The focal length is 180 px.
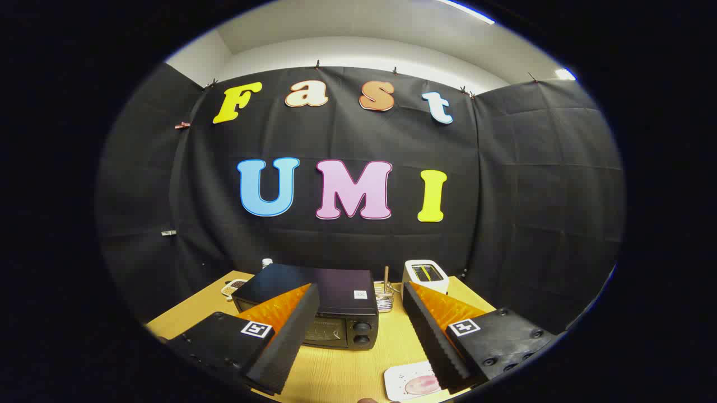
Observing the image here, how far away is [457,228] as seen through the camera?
99.6cm

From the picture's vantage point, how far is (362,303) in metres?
0.314

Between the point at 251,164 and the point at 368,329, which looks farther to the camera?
the point at 251,164

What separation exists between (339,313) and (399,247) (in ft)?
2.258

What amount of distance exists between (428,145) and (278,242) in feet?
3.287

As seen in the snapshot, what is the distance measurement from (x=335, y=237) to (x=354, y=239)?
0.299 ft

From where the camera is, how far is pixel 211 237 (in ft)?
2.376

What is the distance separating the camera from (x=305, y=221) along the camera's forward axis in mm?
840

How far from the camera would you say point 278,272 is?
0.431 metres

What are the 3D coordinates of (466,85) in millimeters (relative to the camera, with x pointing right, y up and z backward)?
(880, 1198, -1009)

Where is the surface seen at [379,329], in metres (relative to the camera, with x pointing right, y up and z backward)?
(0.047, -0.404, -0.421)

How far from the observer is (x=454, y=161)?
3.203 feet

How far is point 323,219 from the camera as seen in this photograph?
0.857 meters

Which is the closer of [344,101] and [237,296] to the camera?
[237,296]

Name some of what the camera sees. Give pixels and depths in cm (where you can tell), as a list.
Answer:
- dish (235, 287)
- basket (384, 299): 56.5 cm
- plate (409, 383)
- oven (330, 313): 27.8 cm
- jar (267, 262)
- table (341, 375)

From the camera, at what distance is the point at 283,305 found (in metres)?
0.099

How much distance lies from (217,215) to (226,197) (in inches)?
4.59

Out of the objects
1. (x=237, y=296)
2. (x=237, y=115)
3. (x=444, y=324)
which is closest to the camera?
(x=444, y=324)
